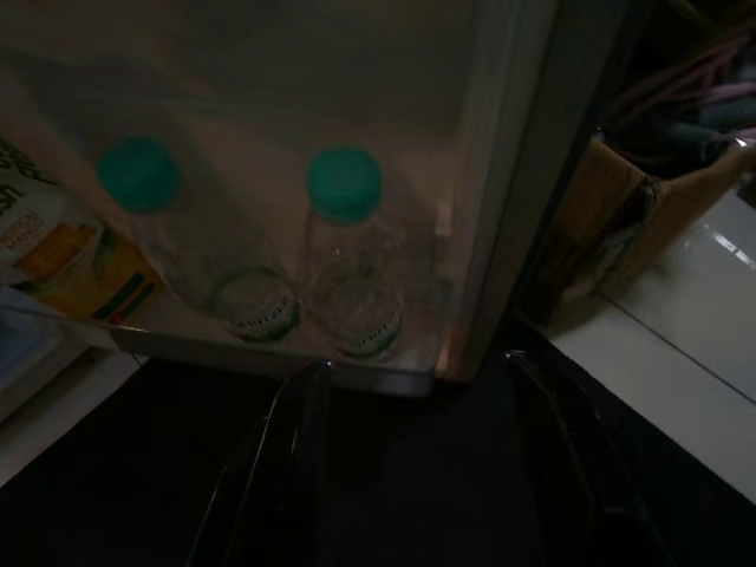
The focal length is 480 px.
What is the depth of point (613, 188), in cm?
24.1
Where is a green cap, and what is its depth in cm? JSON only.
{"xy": [345, 186], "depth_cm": 14.0}
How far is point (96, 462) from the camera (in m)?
0.379
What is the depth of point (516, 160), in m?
0.136
